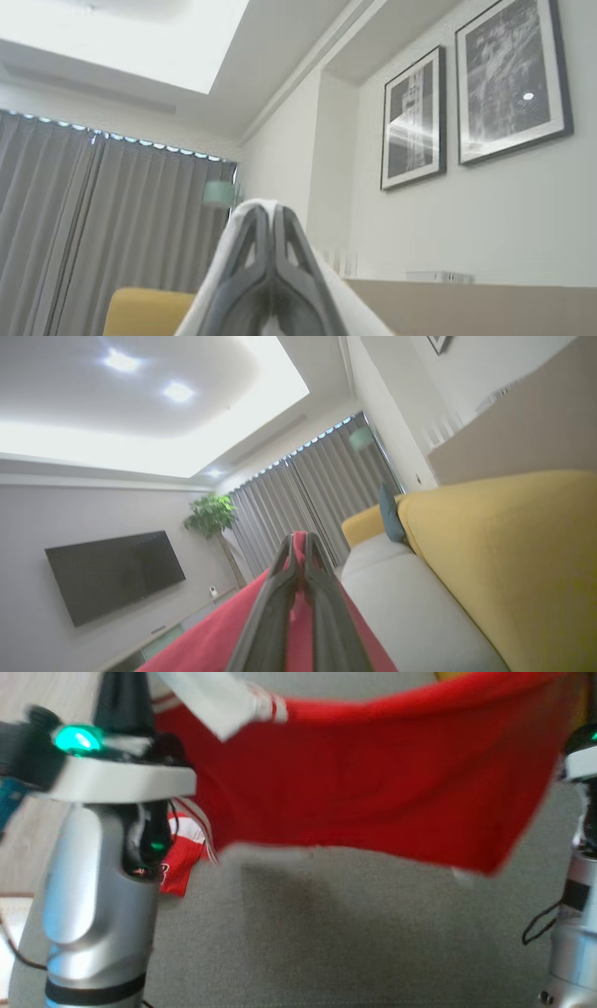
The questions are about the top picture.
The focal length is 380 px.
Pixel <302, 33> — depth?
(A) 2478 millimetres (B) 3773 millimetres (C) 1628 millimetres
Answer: (A)
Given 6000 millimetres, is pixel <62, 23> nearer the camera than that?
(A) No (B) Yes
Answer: (B)
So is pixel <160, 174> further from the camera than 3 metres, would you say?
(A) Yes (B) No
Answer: (A)
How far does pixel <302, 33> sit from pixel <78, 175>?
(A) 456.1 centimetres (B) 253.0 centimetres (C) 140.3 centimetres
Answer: (B)
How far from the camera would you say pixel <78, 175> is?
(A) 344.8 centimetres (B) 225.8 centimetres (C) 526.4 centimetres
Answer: (A)
